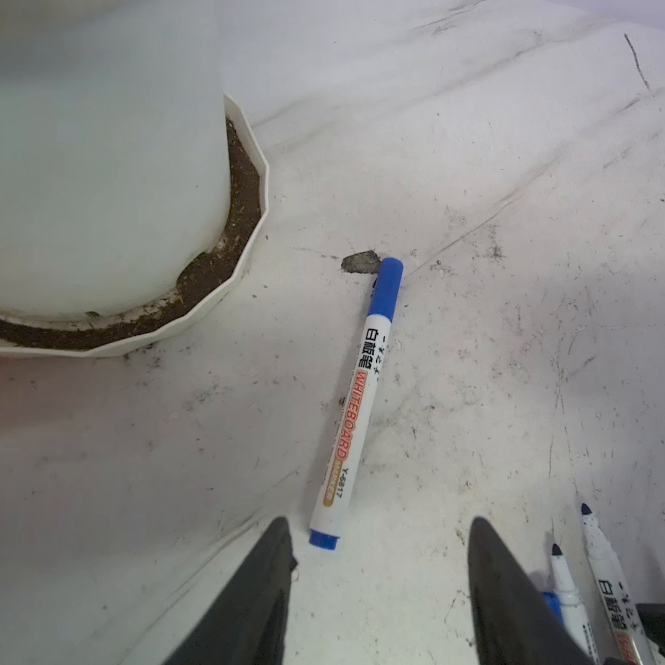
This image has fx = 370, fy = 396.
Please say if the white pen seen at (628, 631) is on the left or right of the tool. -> The white pen seen at (628, 631)? right.
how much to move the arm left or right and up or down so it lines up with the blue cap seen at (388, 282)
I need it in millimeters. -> 2 millimetres to the right and 16 millimetres up.
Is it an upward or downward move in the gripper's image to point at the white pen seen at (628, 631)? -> Down, toward the white pen seen at (628, 631).
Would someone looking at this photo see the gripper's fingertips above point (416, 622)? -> Yes.
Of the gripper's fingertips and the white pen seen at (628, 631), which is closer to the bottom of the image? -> The white pen seen at (628, 631) is nearer the bottom of the image than the gripper's fingertips.
